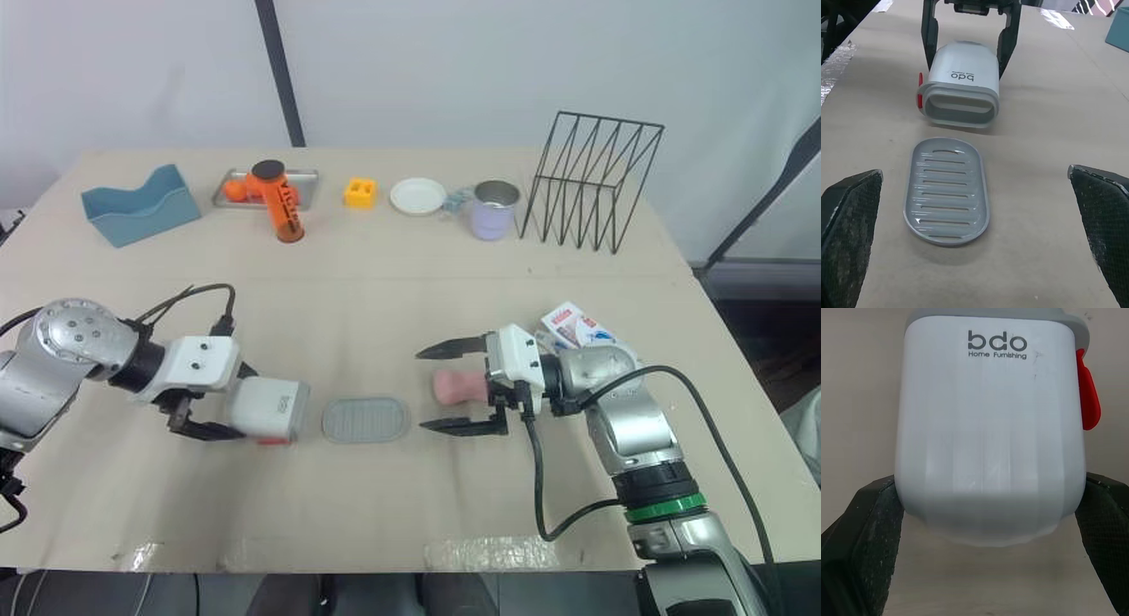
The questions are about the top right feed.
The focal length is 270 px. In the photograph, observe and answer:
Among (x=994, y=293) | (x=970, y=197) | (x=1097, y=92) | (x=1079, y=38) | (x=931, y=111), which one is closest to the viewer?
(x=994, y=293)

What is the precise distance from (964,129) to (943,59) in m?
0.066

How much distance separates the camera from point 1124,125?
0.318 metres

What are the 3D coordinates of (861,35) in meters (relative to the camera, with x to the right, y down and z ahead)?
(-0.163, -0.172, 0.381)

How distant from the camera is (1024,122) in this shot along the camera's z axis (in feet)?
0.930

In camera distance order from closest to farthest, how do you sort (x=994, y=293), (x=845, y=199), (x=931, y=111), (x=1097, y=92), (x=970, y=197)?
1. (x=845, y=199)
2. (x=994, y=293)
3. (x=970, y=197)
4. (x=931, y=111)
5. (x=1097, y=92)

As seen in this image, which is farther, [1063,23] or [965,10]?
[1063,23]

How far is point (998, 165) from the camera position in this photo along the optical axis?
22.6cm

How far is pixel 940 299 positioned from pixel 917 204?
61 millimetres

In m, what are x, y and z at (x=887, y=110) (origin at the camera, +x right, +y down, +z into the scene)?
(-0.083, -0.042, 0.256)

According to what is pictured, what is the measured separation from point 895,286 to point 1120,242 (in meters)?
0.110

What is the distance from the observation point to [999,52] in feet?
0.875

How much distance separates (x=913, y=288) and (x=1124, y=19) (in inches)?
23.50

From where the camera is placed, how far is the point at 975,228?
172 mm

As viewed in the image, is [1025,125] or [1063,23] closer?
[1025,125]

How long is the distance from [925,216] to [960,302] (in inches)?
2.15

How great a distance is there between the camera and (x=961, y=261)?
6.11 inches

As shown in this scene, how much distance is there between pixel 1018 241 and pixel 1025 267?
16 millimetres

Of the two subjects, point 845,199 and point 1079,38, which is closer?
point 845,199

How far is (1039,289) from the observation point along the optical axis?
0.499 ft

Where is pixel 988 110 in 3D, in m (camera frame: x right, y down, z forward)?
(0.012, -0.039, 0.245)

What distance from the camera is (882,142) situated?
0.720 ft

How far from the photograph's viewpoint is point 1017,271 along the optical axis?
158mm
